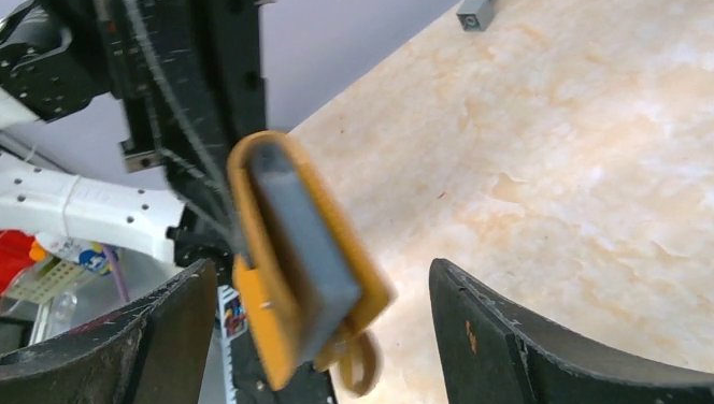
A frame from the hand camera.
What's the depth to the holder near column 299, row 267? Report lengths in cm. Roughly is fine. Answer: around 15 cm
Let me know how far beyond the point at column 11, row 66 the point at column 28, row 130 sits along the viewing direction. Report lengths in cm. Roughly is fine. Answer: around 39 cm
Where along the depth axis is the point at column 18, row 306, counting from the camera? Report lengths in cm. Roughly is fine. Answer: around 78 cm
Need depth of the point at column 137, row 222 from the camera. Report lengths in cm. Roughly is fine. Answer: around 45 cm
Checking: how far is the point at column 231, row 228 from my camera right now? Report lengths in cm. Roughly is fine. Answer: around 21 cm
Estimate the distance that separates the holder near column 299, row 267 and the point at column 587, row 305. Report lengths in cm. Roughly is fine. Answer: around 30 cm
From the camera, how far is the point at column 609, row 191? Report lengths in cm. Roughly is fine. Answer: around 41 cm
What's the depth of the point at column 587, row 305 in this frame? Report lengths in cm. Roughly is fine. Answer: around 37 cm
